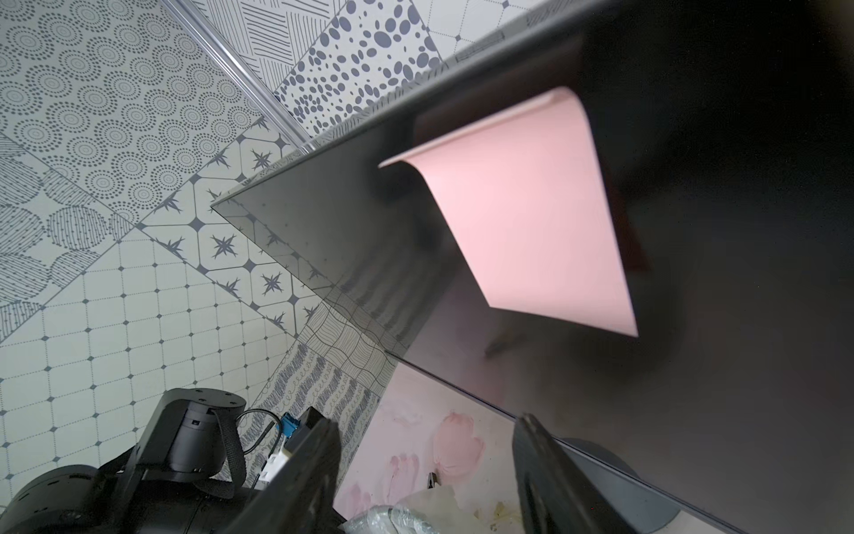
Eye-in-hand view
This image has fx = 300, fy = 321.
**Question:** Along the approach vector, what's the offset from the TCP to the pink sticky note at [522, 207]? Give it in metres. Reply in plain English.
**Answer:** In the gripper's forward direction, the gap from the tips to the pink sticky note at [522, 207] measures 0.016 m.

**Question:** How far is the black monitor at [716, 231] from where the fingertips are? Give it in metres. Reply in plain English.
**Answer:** The gap between the jaw tips and the black monitor at [716, 231] is about 0.089 m.

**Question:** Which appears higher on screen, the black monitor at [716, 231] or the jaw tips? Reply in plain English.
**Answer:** The black monitor at [716, 231] is higher in the photo.

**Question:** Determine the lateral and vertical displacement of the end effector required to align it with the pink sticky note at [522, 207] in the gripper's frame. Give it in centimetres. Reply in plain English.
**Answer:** In the gripper's frame, pointing the fingers straight at the pink sticky note at [522, 207] calls for a shift of 2.6 cm to the right and 6.4 cm up.

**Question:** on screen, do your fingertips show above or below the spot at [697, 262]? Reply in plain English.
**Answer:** The fingertips appear below the spot at [697, 262] in the shot.

